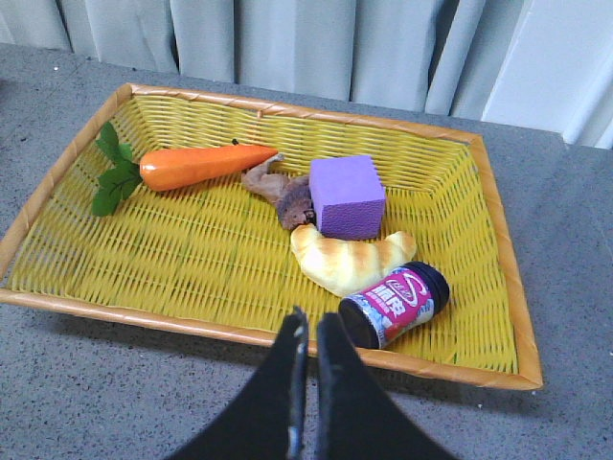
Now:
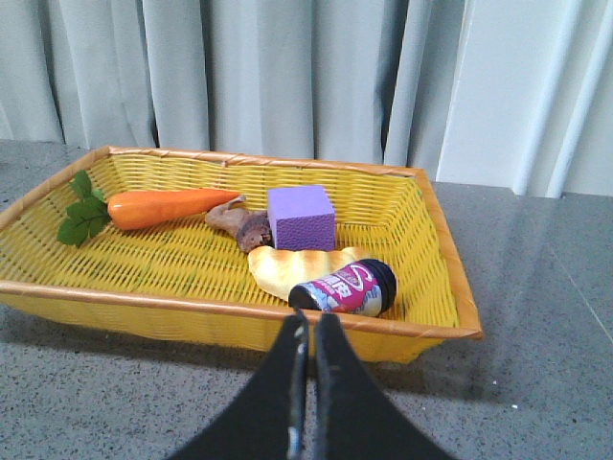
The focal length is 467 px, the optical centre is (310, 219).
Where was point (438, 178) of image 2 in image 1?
[484, 117]
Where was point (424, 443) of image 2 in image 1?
on the gripper
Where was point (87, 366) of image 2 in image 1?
[142, 365]
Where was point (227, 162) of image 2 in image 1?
[263, 112]
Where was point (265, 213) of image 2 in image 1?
[306, 181]
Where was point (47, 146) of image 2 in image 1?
[54, 55]
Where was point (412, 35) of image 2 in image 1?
out of view
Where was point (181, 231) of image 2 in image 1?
[216, 191]
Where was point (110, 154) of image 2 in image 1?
[133, 94]
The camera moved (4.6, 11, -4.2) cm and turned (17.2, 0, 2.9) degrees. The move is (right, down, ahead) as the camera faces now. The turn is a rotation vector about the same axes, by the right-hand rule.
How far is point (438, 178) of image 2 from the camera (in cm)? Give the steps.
Same point in image 1: (484, 117)
Lens distortion: small
With the camera's turn undone = (484, 117) rotated by (-17.2, 0, -2.9) degrees = (478, 250)
Disparity in y = 250 - 178 = 72 px
Pixels from centre = 250 - 219 = 31 px
Depth = (focal length * move down - pixels from centre * move ahead) / disparity = (467 * 11 - 31 * (-4.2)) / 72 = (5137 - (-130.2)) / 72 = 5267.2 / 72 = 73.2 cm
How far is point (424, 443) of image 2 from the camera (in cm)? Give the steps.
Same point in image 1: it moves with the camera, so can't triangulate
Depth ~ 6.4 cm
